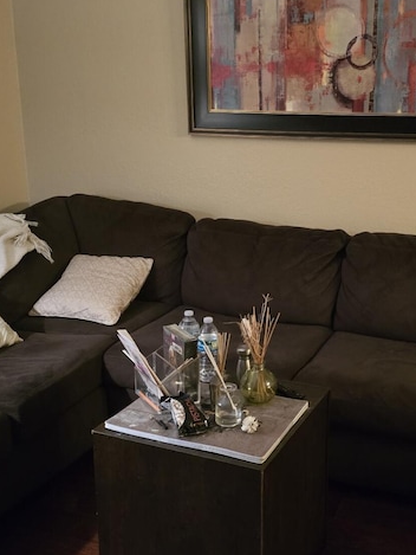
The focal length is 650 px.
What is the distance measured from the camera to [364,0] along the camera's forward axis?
8.53 feet

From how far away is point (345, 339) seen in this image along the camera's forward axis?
256 cm

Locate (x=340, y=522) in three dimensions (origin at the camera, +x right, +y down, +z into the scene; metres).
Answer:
(0.45, 0.82, 2.19)

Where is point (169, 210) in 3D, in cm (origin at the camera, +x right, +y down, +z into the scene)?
(-18, -32, 313)

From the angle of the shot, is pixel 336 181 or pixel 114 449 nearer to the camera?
pixel 114 449

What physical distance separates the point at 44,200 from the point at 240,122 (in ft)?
3.58

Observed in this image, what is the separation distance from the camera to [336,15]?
267cm

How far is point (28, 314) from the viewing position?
289cm

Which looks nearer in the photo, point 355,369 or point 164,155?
point 355,369

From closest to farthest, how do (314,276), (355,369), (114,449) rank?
(114,449) < (355,369) < (314,276)

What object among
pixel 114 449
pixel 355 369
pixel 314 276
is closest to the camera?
pixel 114 449

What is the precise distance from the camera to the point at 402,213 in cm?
281

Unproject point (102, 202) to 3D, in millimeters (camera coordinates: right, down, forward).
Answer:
(-505, -362, 3199)

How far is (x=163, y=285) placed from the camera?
303 cm

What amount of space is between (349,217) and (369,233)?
20 centimetres

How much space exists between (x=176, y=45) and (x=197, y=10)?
20 cm

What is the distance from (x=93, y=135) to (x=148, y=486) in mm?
2100

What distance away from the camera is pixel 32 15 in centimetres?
329

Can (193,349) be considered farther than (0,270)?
No

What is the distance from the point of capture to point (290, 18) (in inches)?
108

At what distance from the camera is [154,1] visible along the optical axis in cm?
302

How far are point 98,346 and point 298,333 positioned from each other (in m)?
0.79

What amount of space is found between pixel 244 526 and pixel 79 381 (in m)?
1.03
